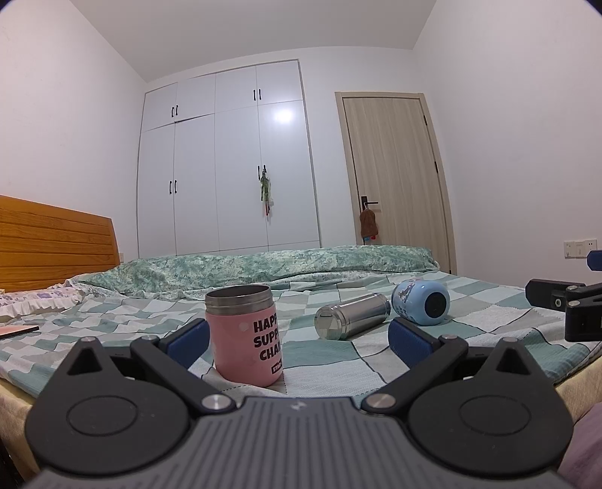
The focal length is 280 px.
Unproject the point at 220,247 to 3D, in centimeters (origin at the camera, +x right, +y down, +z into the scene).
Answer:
(-68.7, -3.5, 234.5)

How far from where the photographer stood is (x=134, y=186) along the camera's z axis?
2.35m

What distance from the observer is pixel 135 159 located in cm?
235.3

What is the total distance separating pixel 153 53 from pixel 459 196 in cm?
324.5

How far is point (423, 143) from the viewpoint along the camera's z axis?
7.607 feet

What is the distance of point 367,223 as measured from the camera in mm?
2278

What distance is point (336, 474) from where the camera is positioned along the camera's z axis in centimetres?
4.0

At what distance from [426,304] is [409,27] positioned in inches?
115.94

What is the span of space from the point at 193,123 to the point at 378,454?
9.408 feet

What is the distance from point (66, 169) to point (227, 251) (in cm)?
151.3

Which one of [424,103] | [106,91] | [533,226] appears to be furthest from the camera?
[424,103]

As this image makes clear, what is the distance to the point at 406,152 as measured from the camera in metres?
2.32

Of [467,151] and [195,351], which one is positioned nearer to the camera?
[195,351]

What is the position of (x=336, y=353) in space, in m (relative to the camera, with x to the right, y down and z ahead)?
(0.048, 0.140, 0.367)

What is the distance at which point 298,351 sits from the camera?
0.39 metres

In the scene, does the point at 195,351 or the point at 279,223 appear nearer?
the point at 195,351

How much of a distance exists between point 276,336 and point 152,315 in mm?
649

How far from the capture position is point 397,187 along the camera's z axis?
91.24 inches

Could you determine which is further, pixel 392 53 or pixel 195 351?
pixel 392 53

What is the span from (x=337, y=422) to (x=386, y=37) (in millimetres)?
3226

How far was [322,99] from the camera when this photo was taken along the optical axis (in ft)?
7.73

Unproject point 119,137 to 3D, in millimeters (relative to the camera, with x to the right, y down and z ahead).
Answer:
(-1688, -1065, 2066)

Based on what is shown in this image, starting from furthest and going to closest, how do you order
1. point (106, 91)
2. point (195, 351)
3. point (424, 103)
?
point (424, 103), point (106, 91), point (195, 351)
